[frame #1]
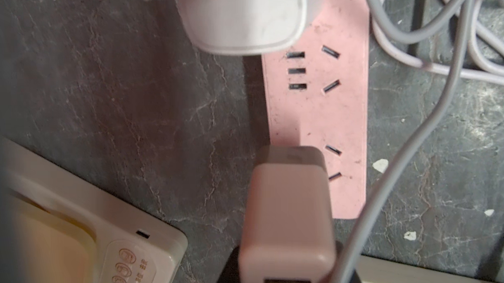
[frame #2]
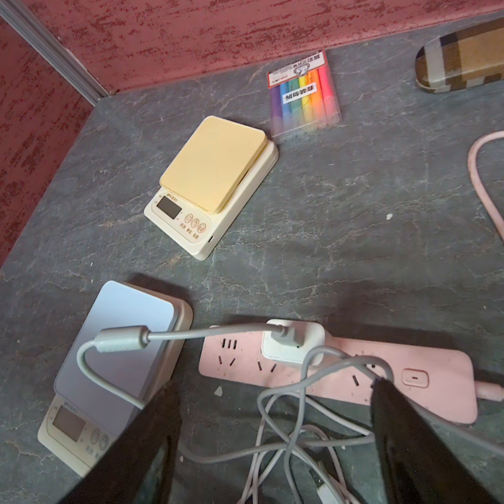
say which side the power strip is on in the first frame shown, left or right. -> right
